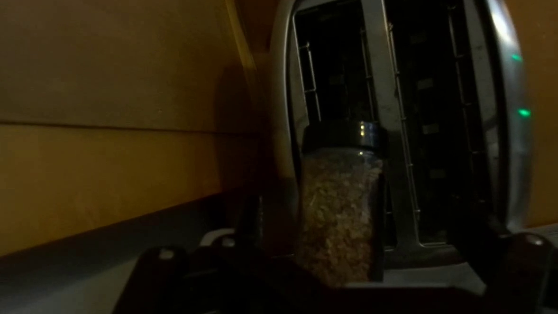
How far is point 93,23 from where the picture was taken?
179 millimetres
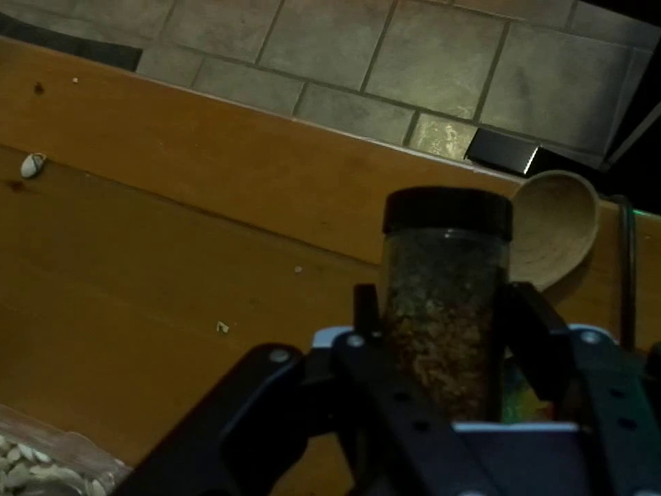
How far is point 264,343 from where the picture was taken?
322 millimetres
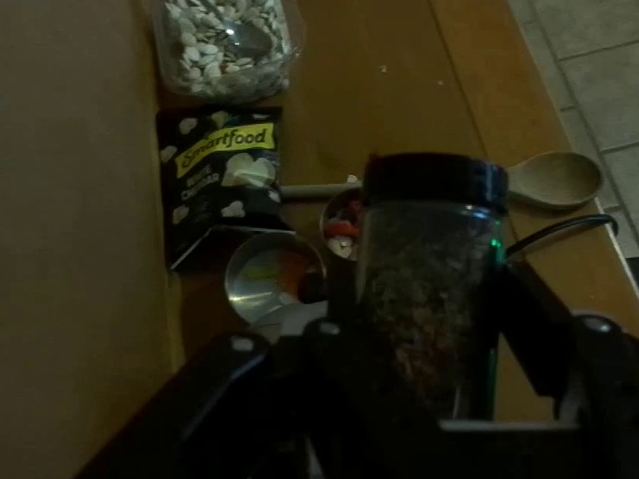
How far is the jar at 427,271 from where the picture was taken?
152 millimetres
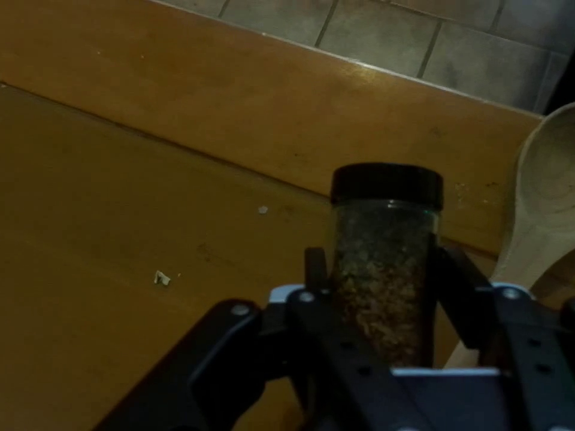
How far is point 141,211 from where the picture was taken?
234 millimetres
